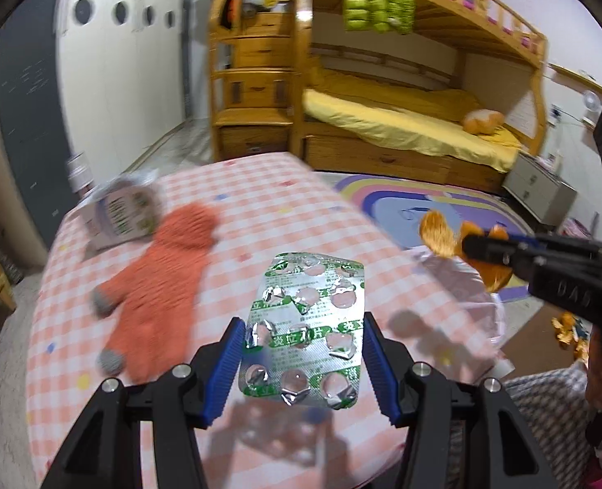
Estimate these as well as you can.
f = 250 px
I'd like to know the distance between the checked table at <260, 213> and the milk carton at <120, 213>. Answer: around 16.9 centimeters
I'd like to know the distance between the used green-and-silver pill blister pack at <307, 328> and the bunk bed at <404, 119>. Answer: around 154.6 centimeters
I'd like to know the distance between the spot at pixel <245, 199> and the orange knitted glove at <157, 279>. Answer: around 16.7 centimeters
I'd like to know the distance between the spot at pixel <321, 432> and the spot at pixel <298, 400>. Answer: around 7.0 centimeters
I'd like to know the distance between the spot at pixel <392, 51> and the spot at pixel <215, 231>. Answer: around 279.8 centimeters
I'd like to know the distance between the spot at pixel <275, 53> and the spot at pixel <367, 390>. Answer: around 199.6 centimeters
